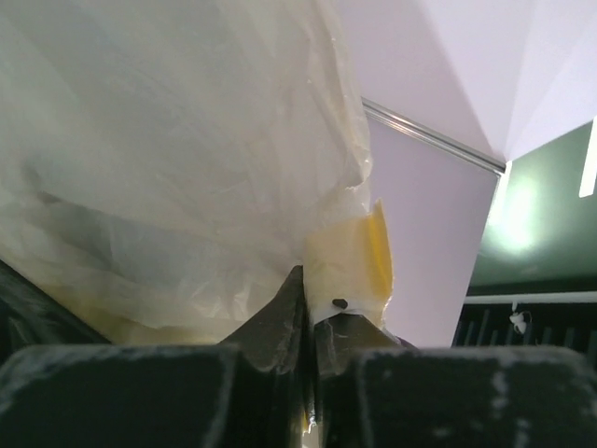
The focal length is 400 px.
From the camera's viewpoint, the closer of the spot at x=298, y=345 and the spot at x=435, y=277 is the spot at x=298, y=345.
In this image, the depth of the spot at x=350, y=30 is roughly 83 cm.
The distance from the camera to the spot at x=516, y=335 is 233 cm.
